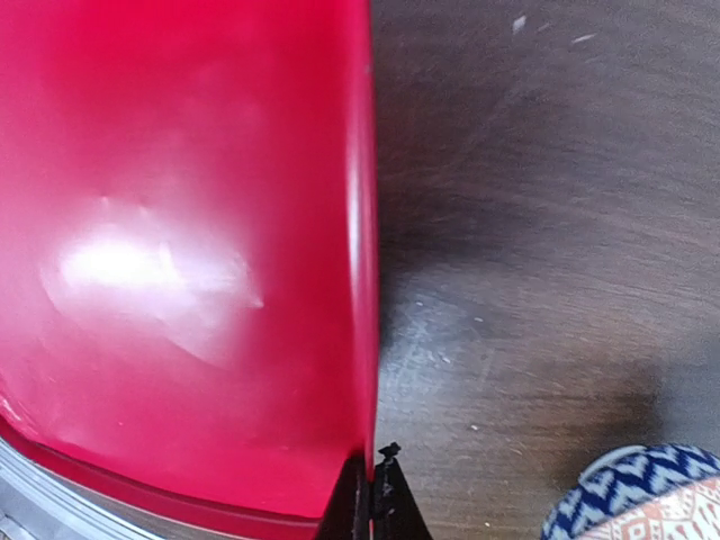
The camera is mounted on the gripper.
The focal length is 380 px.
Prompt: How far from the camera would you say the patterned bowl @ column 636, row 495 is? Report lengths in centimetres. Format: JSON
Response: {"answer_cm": 9.9}

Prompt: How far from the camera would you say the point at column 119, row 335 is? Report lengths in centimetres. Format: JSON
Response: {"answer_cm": 11.7}

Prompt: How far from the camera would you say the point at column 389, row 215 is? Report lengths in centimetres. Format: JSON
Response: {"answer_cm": 13.0}

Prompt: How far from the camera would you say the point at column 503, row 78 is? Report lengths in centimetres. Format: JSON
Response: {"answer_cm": 10.8}

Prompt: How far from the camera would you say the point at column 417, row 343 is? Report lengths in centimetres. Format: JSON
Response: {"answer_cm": 14.5}

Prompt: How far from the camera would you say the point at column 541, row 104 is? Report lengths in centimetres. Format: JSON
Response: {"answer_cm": 10.9}

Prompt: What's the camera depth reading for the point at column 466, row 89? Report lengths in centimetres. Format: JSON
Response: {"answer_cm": 11.2}

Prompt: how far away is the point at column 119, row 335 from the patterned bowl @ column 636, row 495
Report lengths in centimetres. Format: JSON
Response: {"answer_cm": 19.9}

